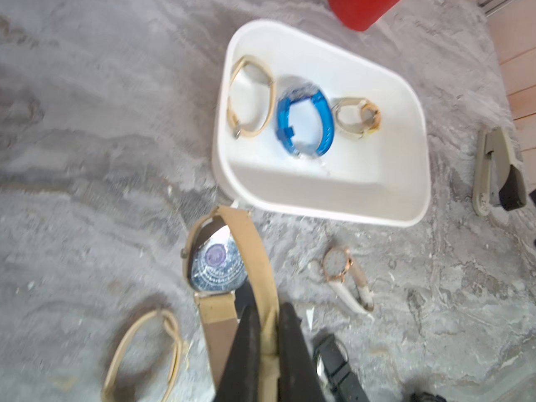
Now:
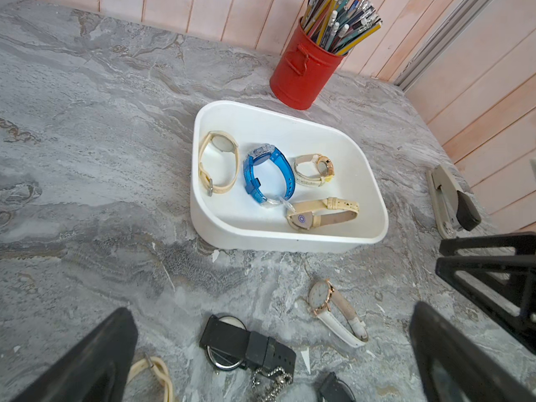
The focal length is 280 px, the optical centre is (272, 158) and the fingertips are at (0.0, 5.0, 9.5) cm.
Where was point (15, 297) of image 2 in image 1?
[24, 233]
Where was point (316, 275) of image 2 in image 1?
[335, 238]
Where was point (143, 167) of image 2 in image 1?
[160, 93]
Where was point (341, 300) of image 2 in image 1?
[355, 269]
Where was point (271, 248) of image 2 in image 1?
[295, 213]
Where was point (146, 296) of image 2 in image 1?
[160, 244]
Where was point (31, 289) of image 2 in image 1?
[41, 226]
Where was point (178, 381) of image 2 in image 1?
[187, 328]
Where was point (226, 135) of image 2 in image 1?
[262, 64]
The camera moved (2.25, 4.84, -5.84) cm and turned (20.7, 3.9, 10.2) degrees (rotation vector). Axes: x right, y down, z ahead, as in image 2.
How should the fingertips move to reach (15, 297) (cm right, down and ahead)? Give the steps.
Match in image 1: (24, 233)
Lens distortion: small
Without the rotation = (24, 233) rotated by (-20.7, -3.9, -10.2) degrees = (-45, 435)
Shift in y = 435 - 297 = 138 px
Pixels from centre = 435 - 158 = 277 px
Depth = (focal length × move down - pixels from centre × move ahead) / shift = (280 × 4.84 - 277 × (-5.84)) / 138 = (1355.2 - (-1617.68)) / 138 = 2972.88 / 138 = 21.5 cm
Right of the camera ≈ -19.8 cm
Down from the camera ≈ 10.0 cm
From the fingertips = (right, down, depth) - fingertips = (-19.8, 10.0, 21.5) - (0.0, 5.0, 9.5) = (-19.8, 5.0, 12.0) cm
Between the fingers? no
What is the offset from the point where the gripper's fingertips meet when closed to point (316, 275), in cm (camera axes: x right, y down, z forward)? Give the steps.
Match in image 1: (335, 238)
Lens distortion: small
Without the rotation = (335, 238) rotated by (-20.7, -3.9, -10.2) degrees = (350, 349)
Shift in y = 349 - 275 = 74 px
Pixels from centre = 349 - 158 = 191 px
Depth = (focal length × move down - pixels from centre × move ahead) / shift = (280 × 4.84 - 191 × (-5.84)) / 74 = (1355.2 - (-1115.44)) / 74 = 2470.64 / 74 = 33.4 cm
Right of the camera ≈ 5.3 cm
Down from the camera ≈ 13.1 cm
From the fingertips = (right, down, depth) - fingertips = (5.3, 13.1, 33.4) - (0.0, 5.0, 9.5) = (5.3, 8.1, 23.9) cm
Between the fingers? no
